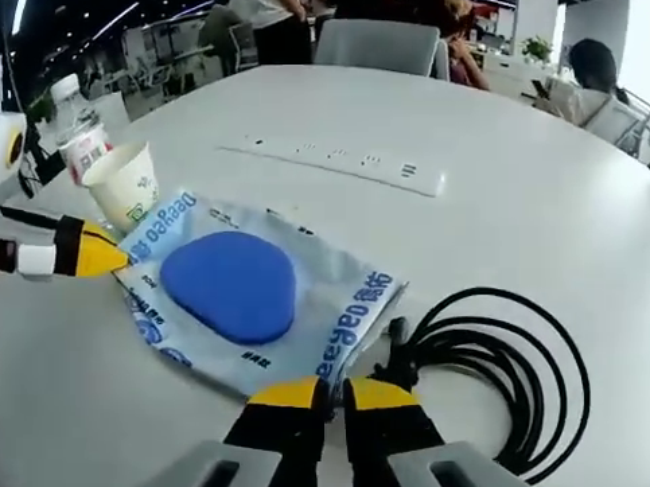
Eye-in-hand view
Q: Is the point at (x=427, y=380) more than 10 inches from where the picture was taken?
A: no
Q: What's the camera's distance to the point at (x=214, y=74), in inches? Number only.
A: 135.3
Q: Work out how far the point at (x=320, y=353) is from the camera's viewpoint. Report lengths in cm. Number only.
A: 15.6
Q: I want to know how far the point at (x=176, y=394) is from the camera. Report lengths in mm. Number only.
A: 142
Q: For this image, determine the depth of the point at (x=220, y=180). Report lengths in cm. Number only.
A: 30.6
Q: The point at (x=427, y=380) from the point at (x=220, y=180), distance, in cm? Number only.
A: 28.5
